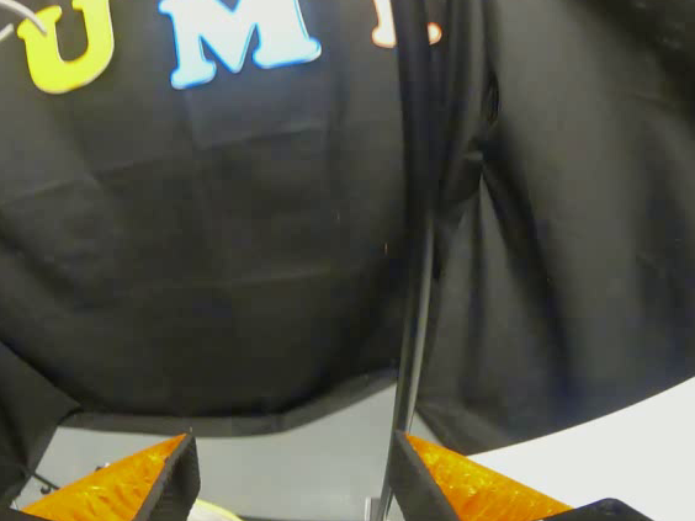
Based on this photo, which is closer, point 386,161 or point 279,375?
point 386,161

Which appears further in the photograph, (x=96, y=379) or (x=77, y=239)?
(x=96, y=379)

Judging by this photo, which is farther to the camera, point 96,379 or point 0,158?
point 96,379

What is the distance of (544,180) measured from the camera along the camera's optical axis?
2.309 ft

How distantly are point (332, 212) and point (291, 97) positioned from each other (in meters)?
0.304

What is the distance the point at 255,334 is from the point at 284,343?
86mm

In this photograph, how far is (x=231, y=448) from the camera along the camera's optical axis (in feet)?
3.224

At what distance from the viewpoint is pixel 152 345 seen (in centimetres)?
91.2

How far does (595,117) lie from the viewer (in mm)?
563

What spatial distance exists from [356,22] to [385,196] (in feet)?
1.523

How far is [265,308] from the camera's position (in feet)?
3.112

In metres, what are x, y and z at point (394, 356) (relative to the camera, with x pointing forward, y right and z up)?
(1.279, 0.165, -0.362)

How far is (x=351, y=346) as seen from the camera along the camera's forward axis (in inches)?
44.86

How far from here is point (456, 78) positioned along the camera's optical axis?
793 millimetres

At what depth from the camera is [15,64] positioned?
1.895 feet

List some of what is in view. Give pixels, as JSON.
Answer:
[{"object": "white sheet", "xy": [648, 472]}]

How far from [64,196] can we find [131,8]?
1.755 ft

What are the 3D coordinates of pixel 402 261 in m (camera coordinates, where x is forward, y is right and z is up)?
(1.050, 0.148, -0.003)
